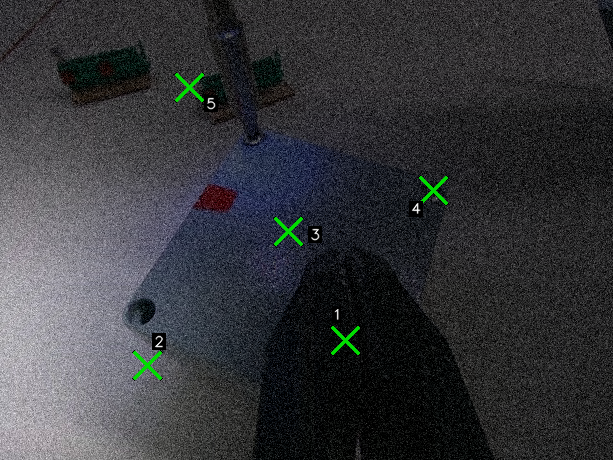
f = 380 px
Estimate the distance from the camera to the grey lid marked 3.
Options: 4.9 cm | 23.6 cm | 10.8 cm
10.8 cm

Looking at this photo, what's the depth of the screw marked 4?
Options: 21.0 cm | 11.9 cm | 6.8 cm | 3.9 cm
11.9 cm

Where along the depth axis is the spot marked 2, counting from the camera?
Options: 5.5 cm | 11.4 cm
11.4 cm

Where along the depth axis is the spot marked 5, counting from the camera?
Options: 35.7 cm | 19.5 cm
19.5 cm

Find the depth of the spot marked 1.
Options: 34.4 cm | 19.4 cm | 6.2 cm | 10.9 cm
6.2 cm

